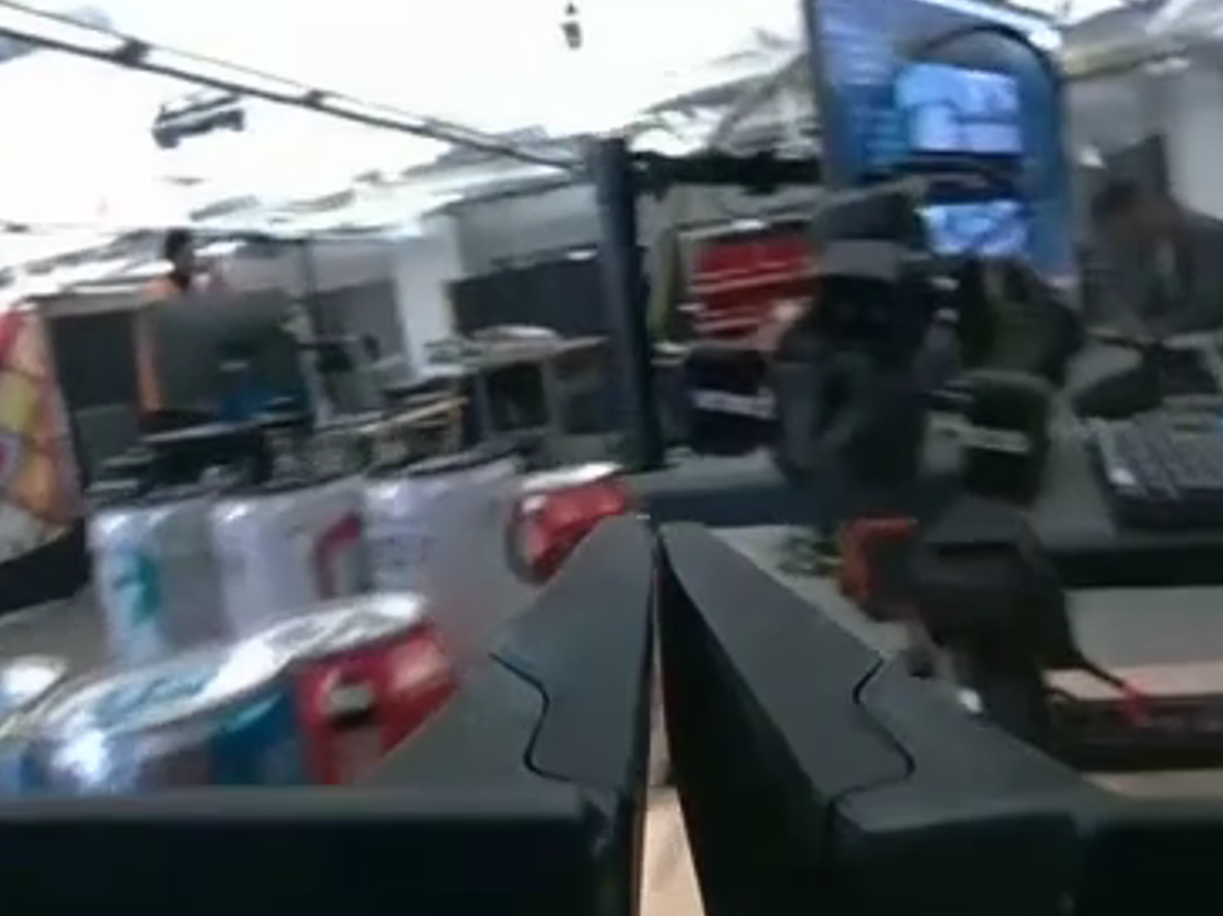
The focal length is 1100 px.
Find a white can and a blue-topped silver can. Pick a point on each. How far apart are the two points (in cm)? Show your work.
White can: at (291, 520), depth ≈ 37.6 cm
Blue-topped silver can: at (186, 722), depth ≈ 21.1 cm
Offset in the image plane ≈ 2.6 cm
Depth offset = 37.6 - 21.1 = 16.5 cm
Straight-line distance = √(offset in the image plane² + depth offset²) = √(2.6² + 16.5²) = 16.7 cm
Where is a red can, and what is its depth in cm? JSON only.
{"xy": [358, 648], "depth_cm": 28.3}
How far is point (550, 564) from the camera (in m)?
0.489
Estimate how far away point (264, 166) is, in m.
5.533
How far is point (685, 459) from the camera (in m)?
1.336
